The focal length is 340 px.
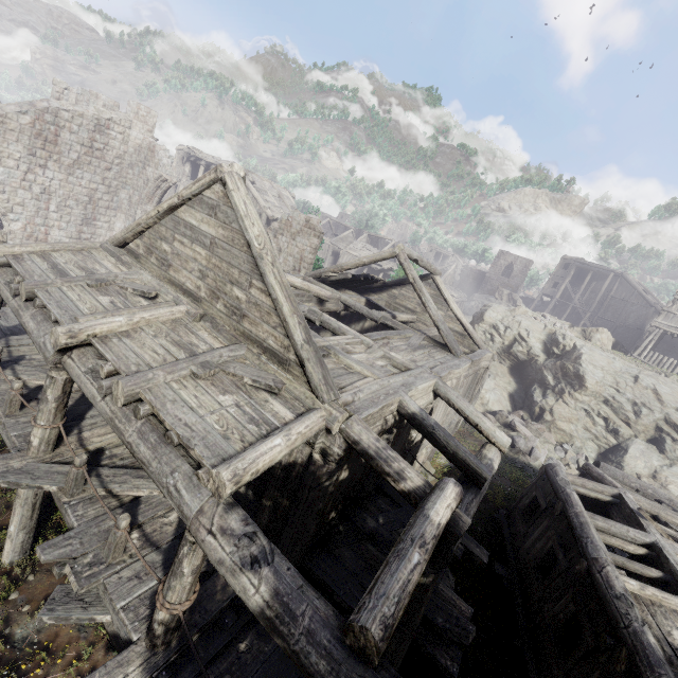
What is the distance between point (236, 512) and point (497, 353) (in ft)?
84.3

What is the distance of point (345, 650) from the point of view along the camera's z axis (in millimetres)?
3316

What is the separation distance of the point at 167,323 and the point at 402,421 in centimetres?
571

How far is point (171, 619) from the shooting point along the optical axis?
452 centimetres

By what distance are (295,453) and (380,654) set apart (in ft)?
11.1

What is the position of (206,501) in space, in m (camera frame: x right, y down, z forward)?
(-1.70, 2.08, 4.34)

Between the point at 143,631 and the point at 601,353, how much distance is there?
26782 mm

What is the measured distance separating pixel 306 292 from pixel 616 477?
46.7ft

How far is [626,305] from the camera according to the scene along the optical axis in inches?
1661

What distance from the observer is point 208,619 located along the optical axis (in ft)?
16.6

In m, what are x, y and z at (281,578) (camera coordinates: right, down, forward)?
(-0.63, 2.62, 3.71)

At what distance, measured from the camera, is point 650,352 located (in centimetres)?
2558

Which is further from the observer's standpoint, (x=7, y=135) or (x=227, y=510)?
(x=7, y=135)

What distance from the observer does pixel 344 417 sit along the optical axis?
19.5 feet

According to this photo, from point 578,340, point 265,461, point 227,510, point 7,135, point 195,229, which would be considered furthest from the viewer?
point 578,340

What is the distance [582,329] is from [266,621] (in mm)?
31635

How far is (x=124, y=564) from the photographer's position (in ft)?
17.7

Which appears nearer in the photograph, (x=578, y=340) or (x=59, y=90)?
(x=578, y=340)

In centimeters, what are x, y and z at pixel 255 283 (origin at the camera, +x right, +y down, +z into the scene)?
(-166, -111, 677)

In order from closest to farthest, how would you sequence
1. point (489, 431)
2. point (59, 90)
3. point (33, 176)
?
point (489, 431), point (33, 176), point (59, 90)

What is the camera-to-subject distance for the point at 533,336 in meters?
24.8

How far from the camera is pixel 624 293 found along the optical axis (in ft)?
140

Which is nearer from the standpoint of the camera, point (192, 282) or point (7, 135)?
point (192, 282)
